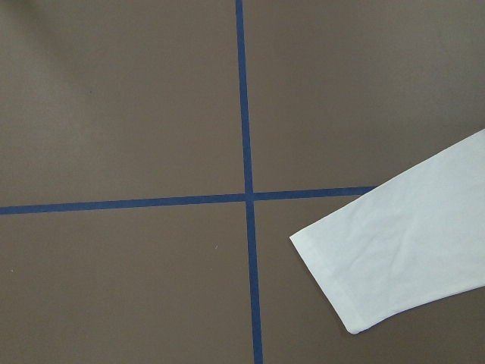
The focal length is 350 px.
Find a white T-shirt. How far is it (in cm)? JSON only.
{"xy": [403, 248], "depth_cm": 41.6}
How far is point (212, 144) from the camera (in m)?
0.457
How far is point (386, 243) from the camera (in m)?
0.418
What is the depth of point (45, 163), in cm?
45.7
